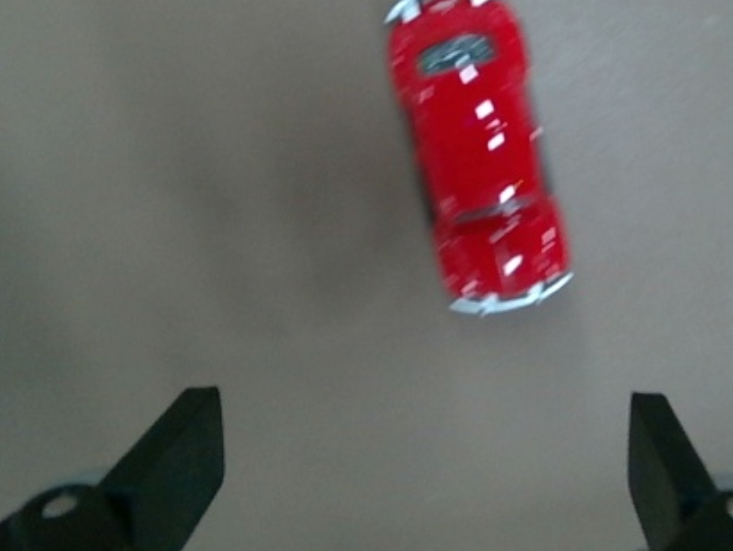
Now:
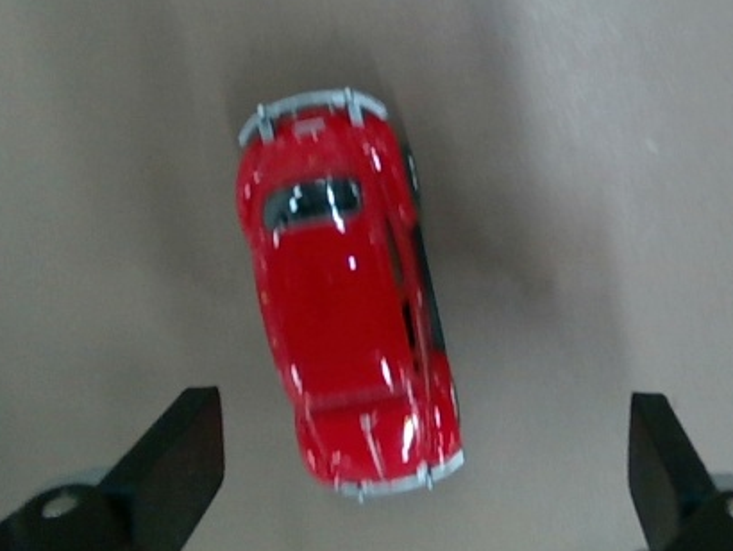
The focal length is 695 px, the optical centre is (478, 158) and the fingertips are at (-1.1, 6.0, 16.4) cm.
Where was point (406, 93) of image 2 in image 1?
out of view
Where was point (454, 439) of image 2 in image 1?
[561, 259]
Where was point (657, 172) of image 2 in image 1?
[715, 42]
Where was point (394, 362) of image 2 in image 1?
[517, 186]
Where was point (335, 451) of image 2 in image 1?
[468, 266]
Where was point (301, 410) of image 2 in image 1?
[443, 229]
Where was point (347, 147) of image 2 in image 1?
[479, 19]
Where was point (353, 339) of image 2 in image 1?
[486, 166]
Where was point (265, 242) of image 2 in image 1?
[414, 95]
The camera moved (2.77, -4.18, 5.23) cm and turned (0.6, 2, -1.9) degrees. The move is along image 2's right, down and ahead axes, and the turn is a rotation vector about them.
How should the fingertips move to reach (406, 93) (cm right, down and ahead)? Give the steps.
Match in image 1: out of view, so can't triangulate
Depth by eye ≈ 19.9 cm
Right of the camera = (x - centre x) * depth / focal length = (406 - 478) * 19.9 / 695 = -2.1 cm
Down from the camera = (y - centre y) * depth / focal length = (93 - 158) * 19.9 / 695 = -1.9 cm
From the fingertips = (right, down, depth) - fingertips = (-2.1, -1.9, 19.9) - (-1.1, 6.0, 16.4) = (-1.0, -7.9, 3.5) cm
Between the fingers? no
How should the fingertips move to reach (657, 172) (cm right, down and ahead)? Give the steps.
Match in image 1: (715, 42)
Lens distortion: small
Without the rotation = (715, 42) rotated by (-0.6, -2, 1.9) degrees = (691, 58)
Parallax in y = 58 - 172 = -114 px
Pixels from centre = 58 - 158 = -100 px
Depth = (focal length * move down - pixels from centre * move ahead) / parallax = (695 * (-4.18) - (-100) * 5.23) / (-114) = (-2905.1 - (-523)) / (-114) = -2382.1 / (-114) = 20.9 cm
Right of the camera = (x - centre x) * depth / focal length = (657 - 478) * 20.9 / 695 = 5.4 cm
Down from the camera = (y - centre y) * depth / focal length = (172 - 158) * 20.9 / 695 = 0.4 cm
From the fingertips = (right, down, depth) - fingertips = (5.4, 0.4, 20.9) - (-1.1, 6.0, 16.4) = (6.5, -5.6, 4.5) cm
Between the fingers? no
